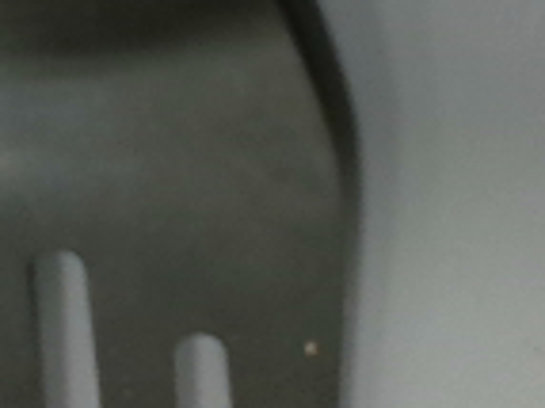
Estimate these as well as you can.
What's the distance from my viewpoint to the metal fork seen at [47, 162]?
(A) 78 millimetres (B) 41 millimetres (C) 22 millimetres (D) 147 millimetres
A
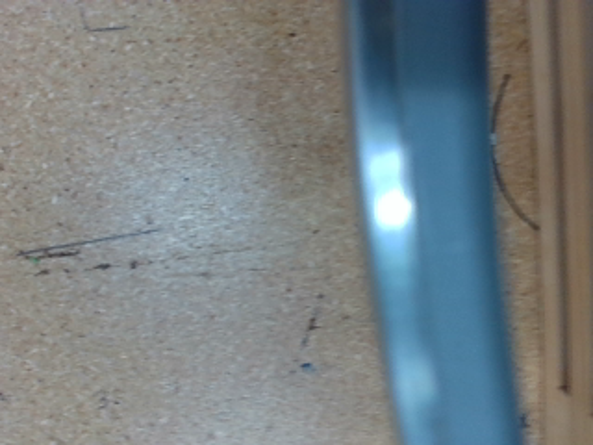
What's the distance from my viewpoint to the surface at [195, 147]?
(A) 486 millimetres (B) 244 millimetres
B
